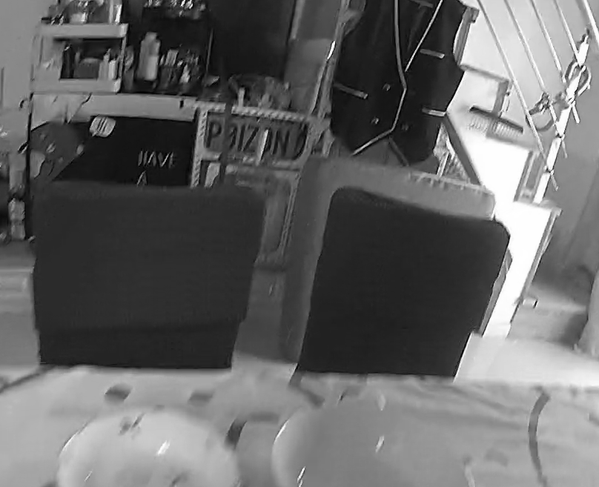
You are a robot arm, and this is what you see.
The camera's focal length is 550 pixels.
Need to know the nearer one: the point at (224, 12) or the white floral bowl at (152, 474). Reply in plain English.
Depth-wise, of the point at (224, 12) and the white floral bowl at (152, 474), the nearer is the white floral bowl at (152, 474).
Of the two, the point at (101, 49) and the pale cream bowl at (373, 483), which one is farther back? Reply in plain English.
Of the point at (101, 49) and the pale cream bowl at (373, 483), the one farther from the camera is the point at (101, 49).
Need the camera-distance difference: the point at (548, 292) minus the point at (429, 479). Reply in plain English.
Behind the point at (429, 479), at a greater camera distance, sits the point at (548, 292), by 2.37 meters.
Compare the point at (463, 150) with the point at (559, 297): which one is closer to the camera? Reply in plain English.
Measured from the camera, the closer of the point at (463, 150) and the point at (559, 297) is the point at (463, 150).
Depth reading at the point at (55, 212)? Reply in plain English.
The point at (55, 212) sits 0.83 meters from the camera.
